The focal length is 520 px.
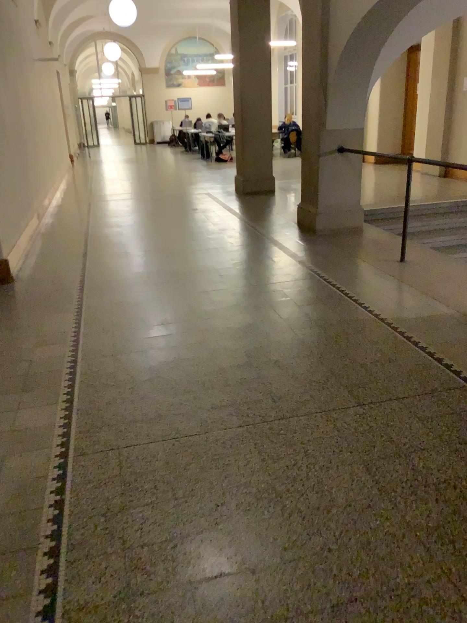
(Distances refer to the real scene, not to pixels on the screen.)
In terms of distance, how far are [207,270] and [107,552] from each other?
10.9 feet

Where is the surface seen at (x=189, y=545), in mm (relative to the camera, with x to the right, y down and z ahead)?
(-149, 840, 1801)

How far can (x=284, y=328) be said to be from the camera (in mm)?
3516

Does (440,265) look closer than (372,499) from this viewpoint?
No

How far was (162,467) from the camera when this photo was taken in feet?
7.24

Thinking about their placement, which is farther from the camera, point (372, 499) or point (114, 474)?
point (114, 474)

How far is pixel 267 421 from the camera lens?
250cm

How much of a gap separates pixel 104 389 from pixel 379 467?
1518mm

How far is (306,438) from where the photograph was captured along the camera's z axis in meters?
2.36

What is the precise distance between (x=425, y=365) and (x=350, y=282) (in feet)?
4.98

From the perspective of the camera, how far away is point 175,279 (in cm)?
464

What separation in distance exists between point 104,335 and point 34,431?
110 centimetres

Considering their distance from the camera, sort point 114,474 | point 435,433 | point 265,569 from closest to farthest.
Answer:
point 265,569 < point 114,474 < point 435,433

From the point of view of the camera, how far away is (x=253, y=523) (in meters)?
1.89

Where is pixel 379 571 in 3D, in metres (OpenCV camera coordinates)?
(0.47, 0.86, 1.66)

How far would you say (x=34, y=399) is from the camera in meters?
2.81

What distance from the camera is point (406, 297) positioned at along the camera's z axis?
3.95m

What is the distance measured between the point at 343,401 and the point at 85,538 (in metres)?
1.39

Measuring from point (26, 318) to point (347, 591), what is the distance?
10.2 ft

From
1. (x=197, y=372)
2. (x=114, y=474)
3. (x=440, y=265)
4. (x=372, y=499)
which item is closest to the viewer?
(x=372, y=499)

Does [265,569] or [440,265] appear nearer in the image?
[265,569]

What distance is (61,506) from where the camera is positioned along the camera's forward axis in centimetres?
201

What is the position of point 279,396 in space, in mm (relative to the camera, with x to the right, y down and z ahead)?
(248, 483, 2703)
